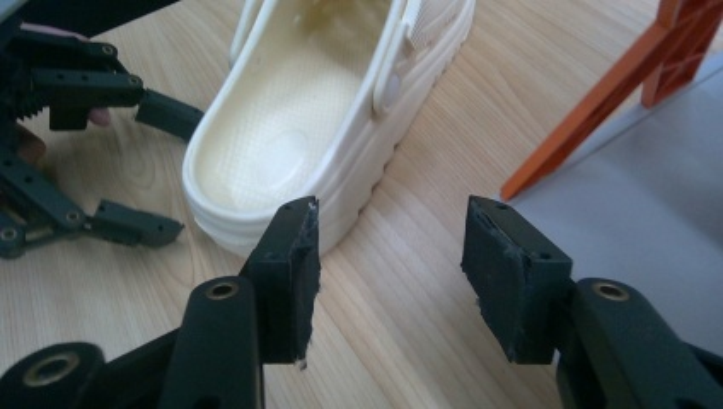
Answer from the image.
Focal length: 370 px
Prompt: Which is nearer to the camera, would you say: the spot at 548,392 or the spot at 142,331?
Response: the spot at 548,392

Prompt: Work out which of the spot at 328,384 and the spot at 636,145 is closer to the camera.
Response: the spot at 328,384

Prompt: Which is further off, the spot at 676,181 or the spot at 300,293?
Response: the spot at 676,181

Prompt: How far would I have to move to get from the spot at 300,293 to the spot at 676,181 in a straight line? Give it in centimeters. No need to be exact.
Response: approximately 21 centimeters

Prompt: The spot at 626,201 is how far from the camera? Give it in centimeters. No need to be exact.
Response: approximately 19 centimeters

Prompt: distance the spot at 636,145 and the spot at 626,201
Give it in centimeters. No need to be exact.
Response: approximately 4 centimeters

